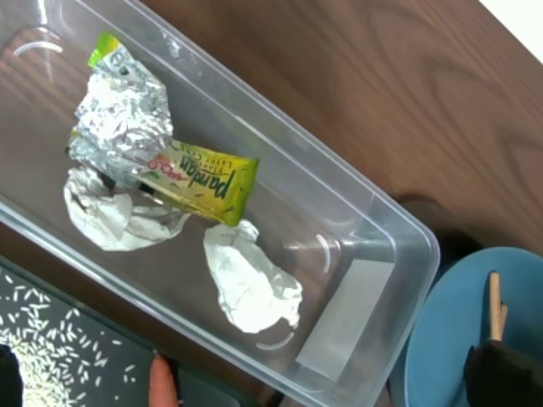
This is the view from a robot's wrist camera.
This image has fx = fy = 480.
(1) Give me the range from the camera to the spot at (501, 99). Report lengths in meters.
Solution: 0.488 m.
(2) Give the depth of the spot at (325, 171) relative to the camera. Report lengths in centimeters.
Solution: 31.1 cm.
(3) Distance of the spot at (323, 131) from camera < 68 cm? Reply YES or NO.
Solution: YES.
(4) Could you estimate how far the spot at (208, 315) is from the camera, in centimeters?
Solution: 34.8 cm.
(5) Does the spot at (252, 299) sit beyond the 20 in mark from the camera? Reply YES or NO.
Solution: NO.
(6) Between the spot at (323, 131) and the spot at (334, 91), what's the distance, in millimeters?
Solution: 38 mm.
